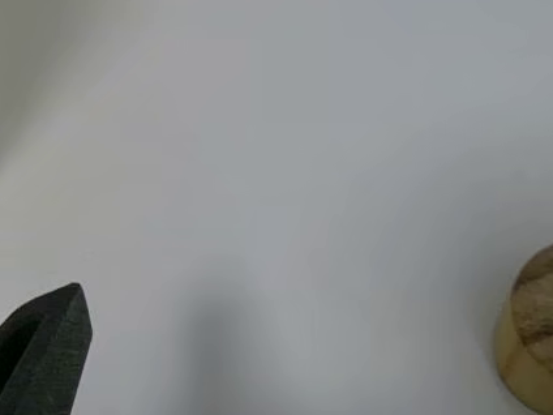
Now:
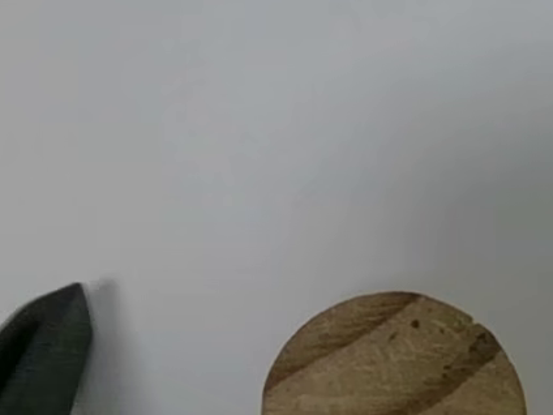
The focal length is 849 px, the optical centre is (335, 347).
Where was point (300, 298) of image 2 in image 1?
[503, 249]
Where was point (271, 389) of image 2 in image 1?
[518, 288]
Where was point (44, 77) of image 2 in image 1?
[328, 78]
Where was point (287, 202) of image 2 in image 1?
[496, 185]
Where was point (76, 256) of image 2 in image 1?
[349, 203]
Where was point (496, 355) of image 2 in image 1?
out of view
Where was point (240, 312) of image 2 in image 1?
[462, 254]
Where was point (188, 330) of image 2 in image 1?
[426, 261]
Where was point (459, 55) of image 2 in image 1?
out of view
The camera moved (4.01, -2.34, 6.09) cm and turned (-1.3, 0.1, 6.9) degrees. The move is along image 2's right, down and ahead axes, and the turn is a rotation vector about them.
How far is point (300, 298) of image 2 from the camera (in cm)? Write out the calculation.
Match in image 1: (503, 249)
Lens distortion: small
Without the rotation = (503, 249) rotated by (1.3, -0.1, -6.9) degrees = (488, 210)
Parallax in x = 488 − 300 = 188 px
Pixels from centre = 488 − 335 = 153 px
Depth = (focal length × move right − pixels from centre × move ahead) / parallax = (849 × 4.01 − 153 × 6.09) / 188 = (3404.49 − 931.77) / 188 = 2472.72 / 188 = 13.2 cm
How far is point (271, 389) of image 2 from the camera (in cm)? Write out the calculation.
Match in image 1: (518, 288)
Lens distortion: small
Without the rotation = (518, 288) rotated by (1.3, -0.1, -6.9) degrees = (507, 247)
Parallax in x = 507 − 271 = 236 px
Pixels from centre = 507 − 335 = 172 px
Depth = (focal length × move right − pixels from centre × move ahead) / parallax = (849 × 4.01 − 172 × 6.09) / 236 = (3404.49 − 1047.48) / 236 = 2357.01 / 236 = 10.0 cm
